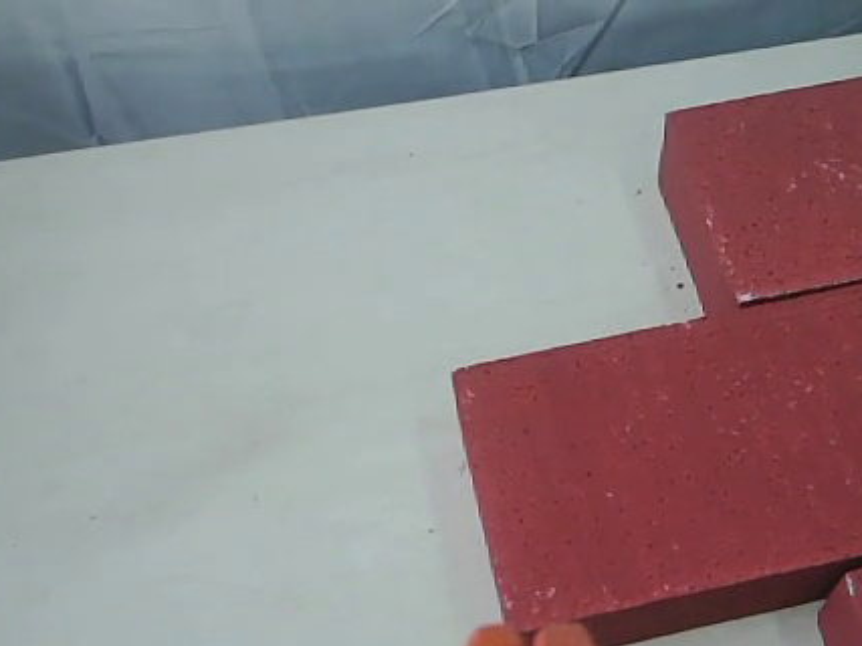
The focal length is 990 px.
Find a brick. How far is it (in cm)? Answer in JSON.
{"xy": [681, 475], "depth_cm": 39.4}
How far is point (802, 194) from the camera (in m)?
0.461
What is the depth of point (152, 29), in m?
0.546
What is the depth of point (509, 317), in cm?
49.4
